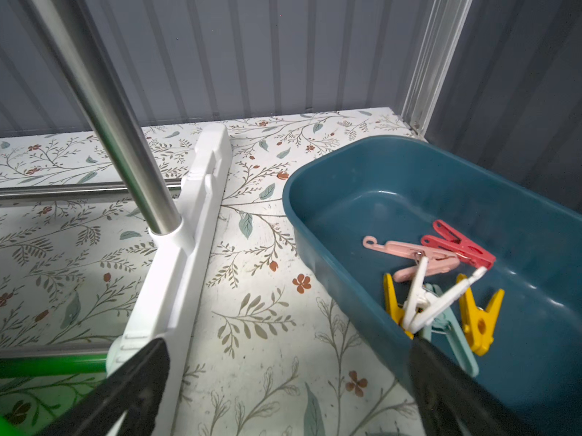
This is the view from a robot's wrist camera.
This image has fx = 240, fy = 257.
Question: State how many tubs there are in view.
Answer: There is one tub in view.

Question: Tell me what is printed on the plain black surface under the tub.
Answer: The surface isn't plain black; it is whitish with a print of leaves, sprigs and small reddish-brown flowers.

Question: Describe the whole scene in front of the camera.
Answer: A dark teal-blue tub holding a few colourful clothespins sits on a surface with a leafy floral print. To the left is a frame of white plastic and shiny metal tubes, with something bright green at the lower left. A grey panel with vertical stripes stands behind them.

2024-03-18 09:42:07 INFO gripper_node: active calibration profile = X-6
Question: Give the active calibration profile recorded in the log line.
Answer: X-6

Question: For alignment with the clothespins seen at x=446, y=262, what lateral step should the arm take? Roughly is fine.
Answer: 128mm right

